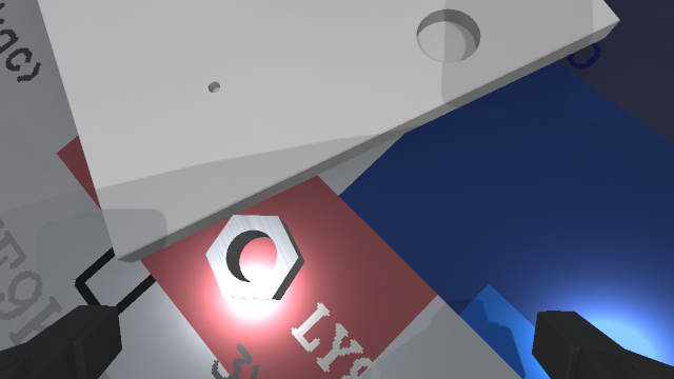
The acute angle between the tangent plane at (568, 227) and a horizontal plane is 0 degrees.
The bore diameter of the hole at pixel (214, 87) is 5 mm.
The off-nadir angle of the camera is 17 degrees.
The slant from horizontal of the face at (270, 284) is 0 degrees.
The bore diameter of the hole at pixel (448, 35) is 23 mm.
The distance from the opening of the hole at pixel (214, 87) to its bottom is 4 mm.
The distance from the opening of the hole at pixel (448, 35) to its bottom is 7 mm.
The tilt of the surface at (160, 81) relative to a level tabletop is 0 degrees.
